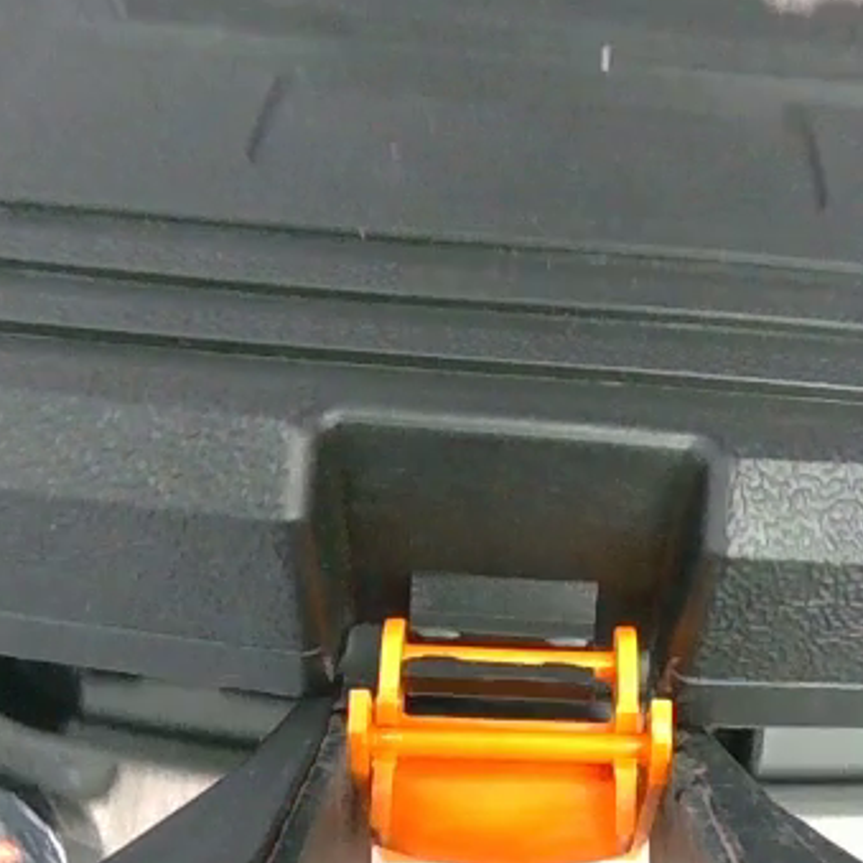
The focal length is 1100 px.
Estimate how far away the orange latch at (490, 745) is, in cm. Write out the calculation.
Real size ~ 3.5 cm
Edge pixels: (346, 741), (671, 752)
Apparent size = sqrt((671 - 346)**2 + (752 - 741)**2) = 325 px
Distance from the camera = focal length * real size / apparent size = 1100 * 3.5 / 325 = 11.8 cm
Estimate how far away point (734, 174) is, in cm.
15.5
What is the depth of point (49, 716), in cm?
18.9
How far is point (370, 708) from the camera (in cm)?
12.3
